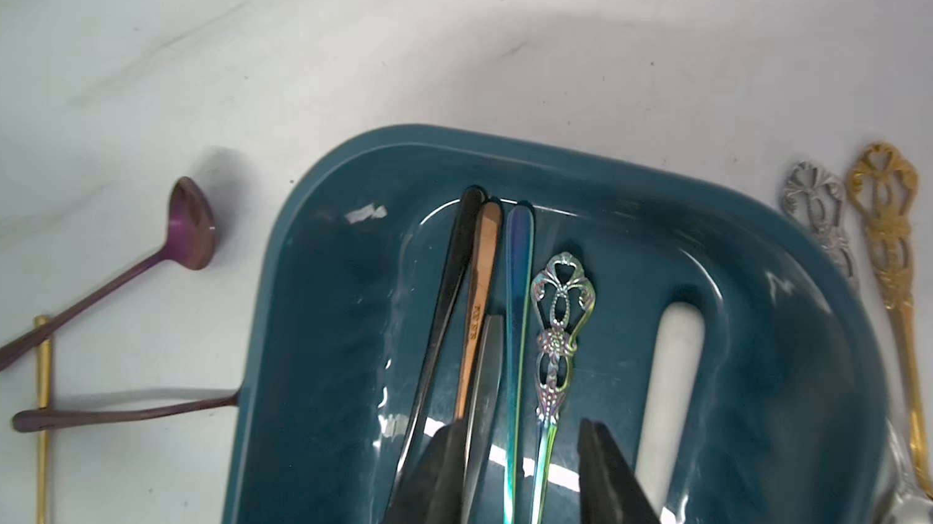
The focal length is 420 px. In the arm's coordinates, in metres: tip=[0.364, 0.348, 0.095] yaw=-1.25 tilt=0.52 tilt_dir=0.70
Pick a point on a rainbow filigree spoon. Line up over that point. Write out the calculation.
Rainbow filigree spoon: at (559, 327)
Where the gripper would land: (560, 350)
Offset right in the picture ≈ 0.000 m
Offset up in the picture ≈ 0.009 m
Picture right, in the arm's axes = (cos(yaw), sin(yaw)) = (cos(-1.25), sin(-1.25)) = (0.315, -0.949)
Picture up, in the arm's axes = (-sin(yaw), cos(yaw)) = (0.949, 0.315)
Move = offset right · picture right + offset up · picture up = 0.000 · (0.315, -0.949) + 0.009 · (0.949, 0.315) = (0.009, 0.003) m
Goal = tip + move = (0.364, 0.348) + (0.009, 0.003) = (0.373, 0.351) m
Length of the move = √(0.009² + 0.003²) = 0.009 m
Lined up before moving (within 0.02 m)? 0.009 < 0.02, so yes
